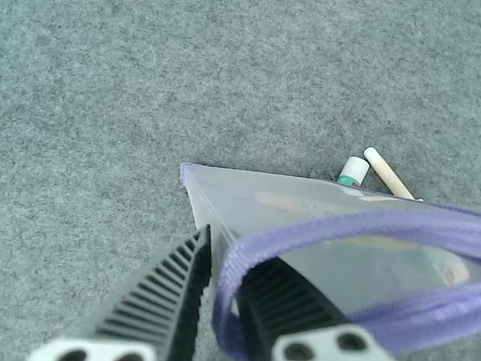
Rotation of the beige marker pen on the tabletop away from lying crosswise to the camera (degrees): 56
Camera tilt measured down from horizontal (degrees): 76
